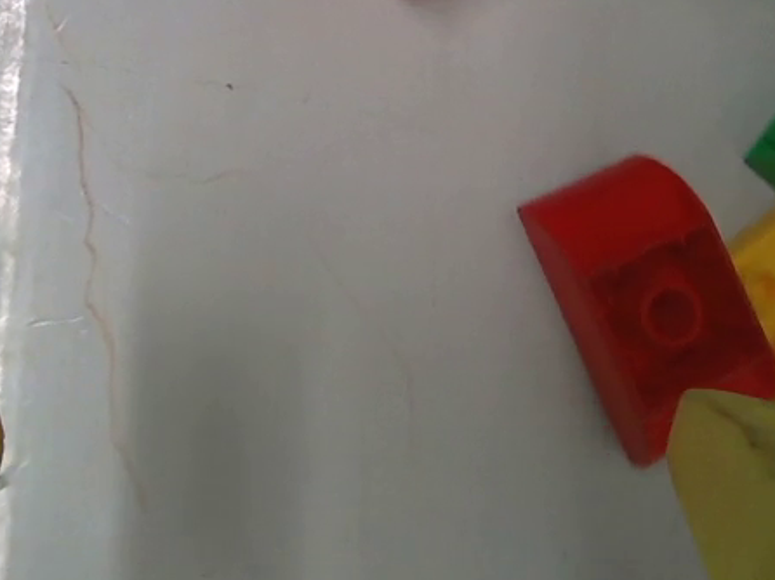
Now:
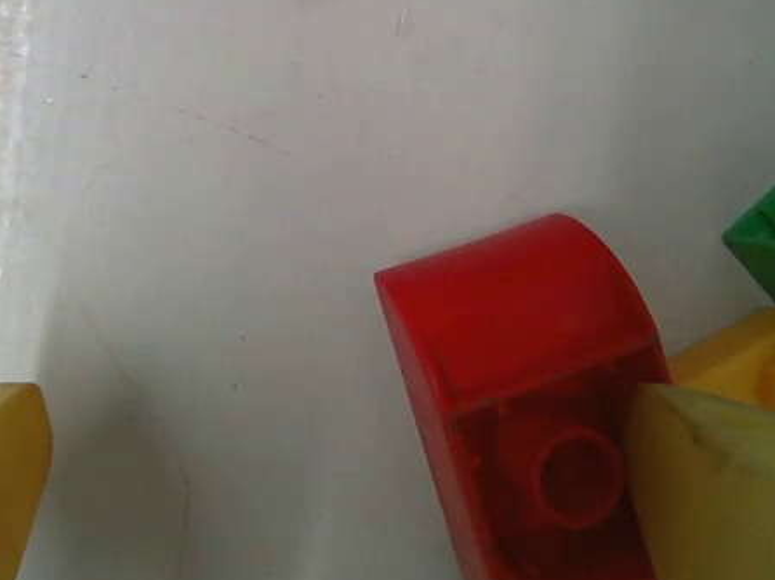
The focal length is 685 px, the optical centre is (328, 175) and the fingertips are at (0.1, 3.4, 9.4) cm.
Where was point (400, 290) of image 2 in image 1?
[538, 213]
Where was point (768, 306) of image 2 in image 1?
out of view
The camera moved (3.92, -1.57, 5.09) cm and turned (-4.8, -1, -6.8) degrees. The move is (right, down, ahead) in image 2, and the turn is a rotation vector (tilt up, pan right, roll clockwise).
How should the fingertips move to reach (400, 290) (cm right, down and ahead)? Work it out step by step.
Same point in image 1: (538, 213)
Lens distortion: small
Corrected for the turn = (538, 213) rotated by (4.8, 1, 6.8) degrees = (548, 181)
Parallax in x = 548 - 400 = 148 px
Pixels from centre = 548 - 328 = 220 px
Depth = (focal length * move right - pixels from centre * move ahead) / parallax = (685 * 3.92 - 220 * 5.09) / 148 = (2685.2 - 1119.8) / 148 = 1565.4 / 148 = 10.6 cm
Right of the camera = (x - centre x) * depth / focal length = (400 - 328) * 10.6 / 685 = 1.1 cm
Down from the camera = (y - centre y) * depth / focal length = (290 - 175) * 10.6 / 685 = 1.8 cm
From the fingertips = (right, down, depth) - fingertips = (1.1, 1.8, 10.6) - (0.1, 3.4, 9.4) = (1.0, -1.6, 1.2) cm
If I closed now, would that point be between the fingertips? no
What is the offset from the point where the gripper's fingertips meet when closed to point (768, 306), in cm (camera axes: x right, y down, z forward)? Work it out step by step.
Same point in image 1: out of view, so can't triangulate
Depth by eye: about 11.3 cm
Right of the camera = (x - centre x) * depth / focal length = (768 - 328) * 11.3 / 685 = 7.3 cm
Down from the camera = (y - centre y) * depth / focal length = (306 - 175) * 11.3 / 685 = 2.2 cm
From the fingertips = (right, down, depth) - fingertips = (7.3, 2.2, 11.3) - (0.1, 3.4, 9.4) = (7.2, -1.2, 1.9) cm
If I closed now, would that point be between the fingertips? no
